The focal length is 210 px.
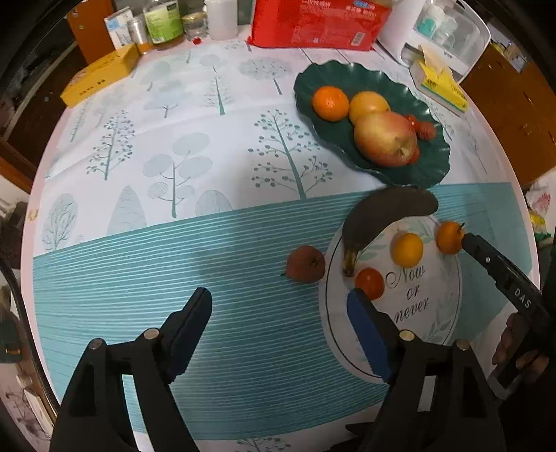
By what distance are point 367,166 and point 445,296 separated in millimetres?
181

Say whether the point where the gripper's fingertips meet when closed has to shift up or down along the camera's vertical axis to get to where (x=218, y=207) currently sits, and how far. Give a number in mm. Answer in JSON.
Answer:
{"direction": "up", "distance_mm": 62}

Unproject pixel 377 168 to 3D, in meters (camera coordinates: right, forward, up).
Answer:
(0.105, 0.197, 0.071)

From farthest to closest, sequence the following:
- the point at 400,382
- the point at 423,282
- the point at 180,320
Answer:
the point at 423,282
the point at 180,320
the point at 400,382

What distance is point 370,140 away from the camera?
176 mm

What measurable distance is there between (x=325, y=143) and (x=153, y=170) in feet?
0.643

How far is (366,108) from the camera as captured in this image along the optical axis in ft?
0.629

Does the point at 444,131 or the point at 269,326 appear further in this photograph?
the point at 444,131

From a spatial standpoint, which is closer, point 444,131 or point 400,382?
point 400,382

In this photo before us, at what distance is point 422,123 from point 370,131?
0.140 metres

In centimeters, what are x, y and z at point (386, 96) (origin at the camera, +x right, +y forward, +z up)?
(17.8, 25.9, 22.8)

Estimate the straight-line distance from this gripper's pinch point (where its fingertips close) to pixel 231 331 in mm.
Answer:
71

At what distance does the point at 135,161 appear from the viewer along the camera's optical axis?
0.202 metres

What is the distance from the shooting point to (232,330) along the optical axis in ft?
0.552

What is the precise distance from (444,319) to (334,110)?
27.7 centimetres

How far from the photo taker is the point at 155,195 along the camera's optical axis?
0.634 feet

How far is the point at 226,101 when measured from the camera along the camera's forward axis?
0.233 metres

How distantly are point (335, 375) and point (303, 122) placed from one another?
276mm

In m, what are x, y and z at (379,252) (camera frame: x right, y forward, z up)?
(0.103, 0.197, -0.016)

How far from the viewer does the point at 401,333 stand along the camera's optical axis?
7.1 centimetres

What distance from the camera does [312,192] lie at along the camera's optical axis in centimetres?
20.7

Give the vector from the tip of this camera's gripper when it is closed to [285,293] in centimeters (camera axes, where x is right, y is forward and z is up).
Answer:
(0.8, 5.0, -1.5)

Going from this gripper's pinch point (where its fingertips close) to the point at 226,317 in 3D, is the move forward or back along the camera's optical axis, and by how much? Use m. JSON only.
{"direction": "forward", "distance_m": 0.040}

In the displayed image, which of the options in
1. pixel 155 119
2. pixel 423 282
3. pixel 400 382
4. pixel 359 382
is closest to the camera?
pixel 400 382

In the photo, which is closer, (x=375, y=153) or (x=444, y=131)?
(x=375, y=153)

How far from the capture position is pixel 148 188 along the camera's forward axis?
0.195 meters

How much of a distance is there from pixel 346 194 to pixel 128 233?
23.0 cm
